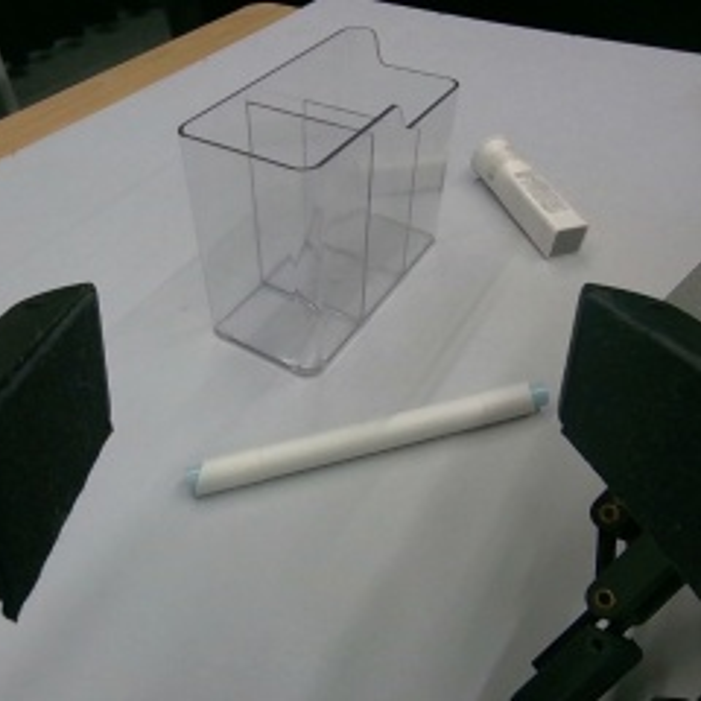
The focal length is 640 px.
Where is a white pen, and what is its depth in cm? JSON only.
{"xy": [243, 468], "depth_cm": 23.9}
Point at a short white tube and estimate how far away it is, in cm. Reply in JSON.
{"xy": [553, 226], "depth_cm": 32.2}
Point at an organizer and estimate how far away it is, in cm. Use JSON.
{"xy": [299, 211], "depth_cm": 22.2}
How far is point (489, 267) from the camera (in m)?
0.332
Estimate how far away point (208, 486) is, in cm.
23.7
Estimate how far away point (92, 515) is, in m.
0.239
